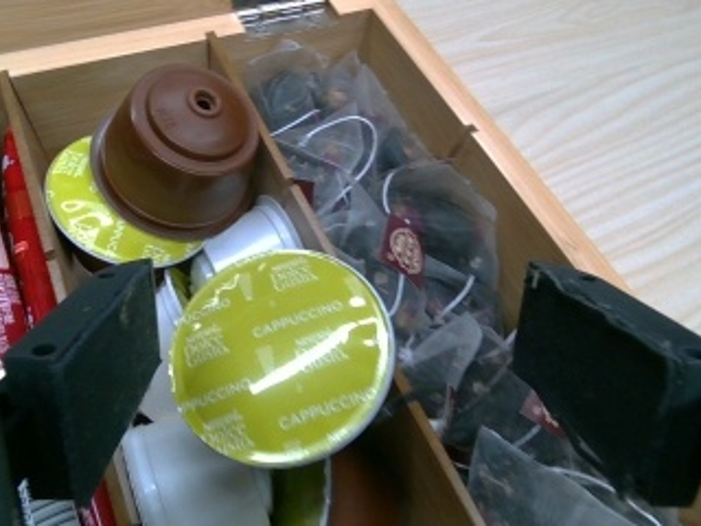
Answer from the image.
Q: If the green-lidded capsule near (283, 356) had been mistakenly moved to exactly where the brown capsule near (176, 150) is, which way would it need to go back in the image, right or left?
A: right
Q: If you guide a person sharing the camera's view toward the brown capsule near (176, 150) by clock directions, with 12 straight ahead, is it closer to 3 o'clock or 9 o'clock?
A: 9 o'clock
